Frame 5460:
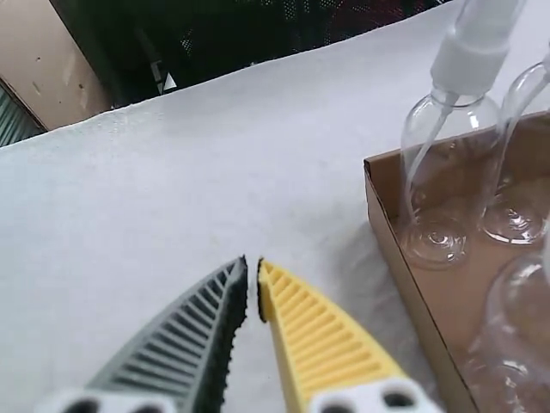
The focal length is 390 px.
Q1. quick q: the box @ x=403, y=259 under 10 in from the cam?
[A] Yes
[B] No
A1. A

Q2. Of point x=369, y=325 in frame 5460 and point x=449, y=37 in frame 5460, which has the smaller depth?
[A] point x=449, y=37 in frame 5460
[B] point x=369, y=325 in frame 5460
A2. A

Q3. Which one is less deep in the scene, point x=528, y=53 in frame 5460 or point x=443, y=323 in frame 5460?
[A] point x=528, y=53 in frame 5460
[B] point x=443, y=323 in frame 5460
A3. B

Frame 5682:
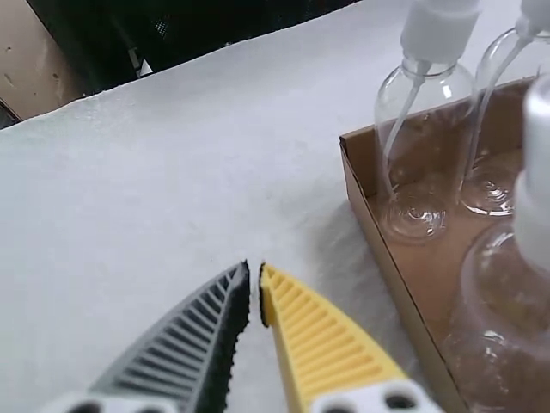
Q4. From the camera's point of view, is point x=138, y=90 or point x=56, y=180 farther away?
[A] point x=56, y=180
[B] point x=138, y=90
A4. B

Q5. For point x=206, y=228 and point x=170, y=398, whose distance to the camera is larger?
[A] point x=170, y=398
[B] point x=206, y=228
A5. B

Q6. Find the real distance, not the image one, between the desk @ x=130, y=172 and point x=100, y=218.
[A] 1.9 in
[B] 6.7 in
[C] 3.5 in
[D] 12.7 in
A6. A

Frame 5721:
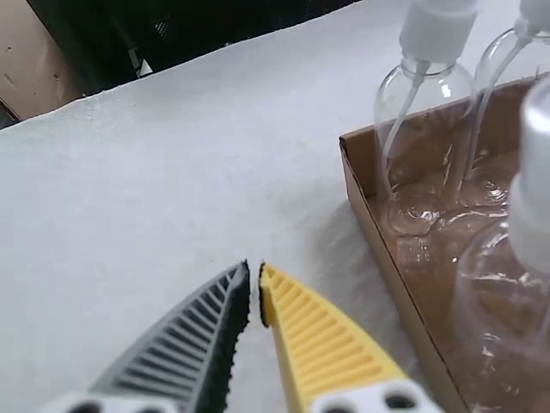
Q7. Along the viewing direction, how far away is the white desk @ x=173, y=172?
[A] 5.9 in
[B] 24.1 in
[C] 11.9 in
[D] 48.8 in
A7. C

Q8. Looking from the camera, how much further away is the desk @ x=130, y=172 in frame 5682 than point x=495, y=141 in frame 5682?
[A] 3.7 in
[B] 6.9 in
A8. A

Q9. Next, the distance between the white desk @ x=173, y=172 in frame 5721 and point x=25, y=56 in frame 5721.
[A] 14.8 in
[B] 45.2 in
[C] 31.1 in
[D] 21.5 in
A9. C

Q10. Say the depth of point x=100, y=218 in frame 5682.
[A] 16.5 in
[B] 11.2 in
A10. B

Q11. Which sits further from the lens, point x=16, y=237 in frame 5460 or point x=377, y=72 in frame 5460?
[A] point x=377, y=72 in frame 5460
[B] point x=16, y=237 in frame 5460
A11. A

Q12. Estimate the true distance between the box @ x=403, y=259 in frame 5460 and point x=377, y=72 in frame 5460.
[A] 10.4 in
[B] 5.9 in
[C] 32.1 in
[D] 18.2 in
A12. A

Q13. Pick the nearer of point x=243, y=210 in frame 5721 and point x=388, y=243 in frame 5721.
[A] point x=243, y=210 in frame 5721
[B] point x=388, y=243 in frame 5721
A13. B

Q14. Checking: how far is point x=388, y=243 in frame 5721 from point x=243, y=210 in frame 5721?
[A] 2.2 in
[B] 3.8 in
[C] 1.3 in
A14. B

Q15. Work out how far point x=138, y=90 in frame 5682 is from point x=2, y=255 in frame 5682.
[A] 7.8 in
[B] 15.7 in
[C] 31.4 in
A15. A

